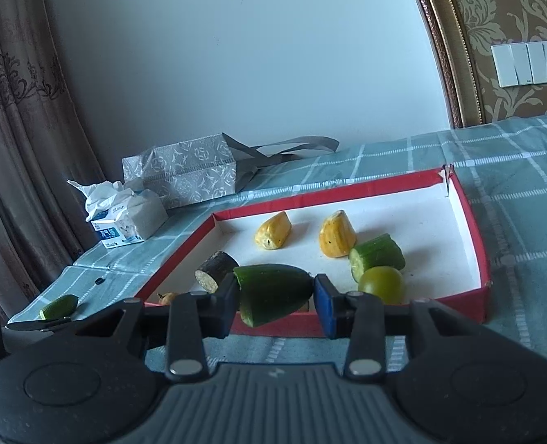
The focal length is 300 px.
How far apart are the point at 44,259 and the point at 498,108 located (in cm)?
128.2

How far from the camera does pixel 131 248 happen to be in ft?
1.69

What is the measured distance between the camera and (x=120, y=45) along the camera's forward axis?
812 mm

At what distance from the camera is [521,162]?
11.51 inches

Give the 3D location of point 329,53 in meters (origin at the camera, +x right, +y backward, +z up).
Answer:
(0.131, -0.625, 0.390)

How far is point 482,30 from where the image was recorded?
40.5cm

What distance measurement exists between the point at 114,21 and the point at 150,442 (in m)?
1.15

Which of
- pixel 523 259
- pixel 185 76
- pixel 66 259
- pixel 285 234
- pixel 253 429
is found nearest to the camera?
pixel 253 429

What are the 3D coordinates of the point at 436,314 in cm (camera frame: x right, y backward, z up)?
(4.8, -7.8, -2.8)

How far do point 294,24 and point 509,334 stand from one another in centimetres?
72.7

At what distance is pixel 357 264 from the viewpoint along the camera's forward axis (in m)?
0.23

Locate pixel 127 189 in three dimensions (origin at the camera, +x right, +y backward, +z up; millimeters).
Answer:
(-281, -537, 61)

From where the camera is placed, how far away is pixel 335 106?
687 millimetres

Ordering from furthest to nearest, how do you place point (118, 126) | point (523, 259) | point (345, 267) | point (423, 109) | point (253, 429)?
point (118, 126) > point (423, 109) > point (345, 267) > point (523, 259) > point (253, 429)

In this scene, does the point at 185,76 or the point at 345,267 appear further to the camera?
the point at 185,76

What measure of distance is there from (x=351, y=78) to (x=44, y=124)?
3.296 feet

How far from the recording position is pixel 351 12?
548 mm

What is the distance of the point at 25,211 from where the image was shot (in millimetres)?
721

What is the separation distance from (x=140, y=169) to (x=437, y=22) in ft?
2.22

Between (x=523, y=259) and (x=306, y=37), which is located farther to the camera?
(x=306, y=37)

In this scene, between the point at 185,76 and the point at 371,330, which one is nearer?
the point at 371,330

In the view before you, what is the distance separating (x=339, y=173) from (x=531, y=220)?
1.029ft

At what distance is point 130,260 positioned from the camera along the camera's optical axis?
1.503 ft
